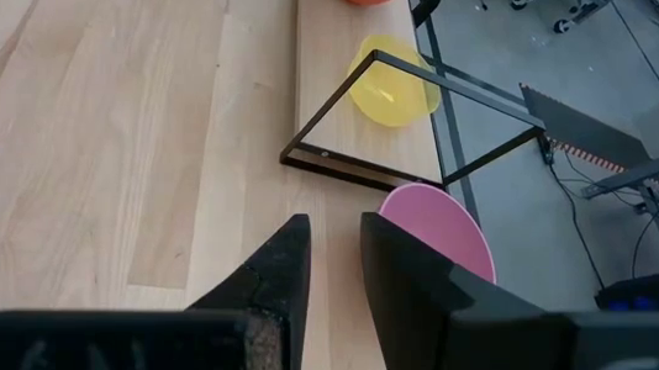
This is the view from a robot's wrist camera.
| lateral gap from the fingertips to the yellow bowl near (393, 98) | Right 12 centimeters. |
| end effector advance needed to reach the yellow bowl near (393, 98) | 41 centimeters. |
| the pink bowl near (420, 207) depth (from camera) | 43 centimeters. |
| the pink bowl near (420, 207) L/R of the gripper | Right. |
